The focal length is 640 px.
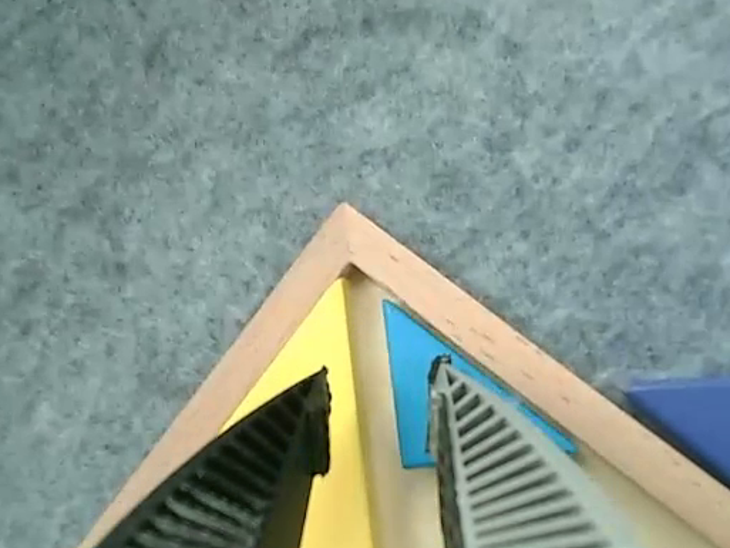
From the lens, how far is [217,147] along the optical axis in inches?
6.02

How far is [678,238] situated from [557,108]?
0.120 ft

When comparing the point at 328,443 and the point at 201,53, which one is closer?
the point at 328,443

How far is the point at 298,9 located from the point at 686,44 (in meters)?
0.085

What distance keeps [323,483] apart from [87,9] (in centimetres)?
12.9

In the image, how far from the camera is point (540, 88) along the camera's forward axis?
0.456ft

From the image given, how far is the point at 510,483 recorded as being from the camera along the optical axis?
0.091 meters

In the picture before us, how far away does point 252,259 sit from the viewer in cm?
14.9

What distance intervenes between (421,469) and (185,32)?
0.116m

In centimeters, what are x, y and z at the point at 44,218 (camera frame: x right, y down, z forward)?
(-7.9, -1.4, 16.1)

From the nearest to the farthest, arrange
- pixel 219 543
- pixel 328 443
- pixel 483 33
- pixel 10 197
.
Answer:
pixel 219 543 → pixel 328 443 → pixel 483 33 → pixel 10 197

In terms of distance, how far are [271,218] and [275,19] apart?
0.154 ft

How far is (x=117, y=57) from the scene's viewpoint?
0.161 m

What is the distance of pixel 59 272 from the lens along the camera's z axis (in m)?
0.158

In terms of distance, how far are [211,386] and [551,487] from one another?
78mm

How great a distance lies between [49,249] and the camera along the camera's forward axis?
0.160m

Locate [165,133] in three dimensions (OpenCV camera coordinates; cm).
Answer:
(-4.8, -3.4, 15.6)

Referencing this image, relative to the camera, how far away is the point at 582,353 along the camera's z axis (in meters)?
0.132

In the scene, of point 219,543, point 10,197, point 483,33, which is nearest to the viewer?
point 219,543

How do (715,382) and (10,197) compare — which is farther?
(10,197)

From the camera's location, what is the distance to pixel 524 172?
13.8 cm

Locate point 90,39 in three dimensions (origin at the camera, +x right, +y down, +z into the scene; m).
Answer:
(-0.068, -0.058, 0.163)
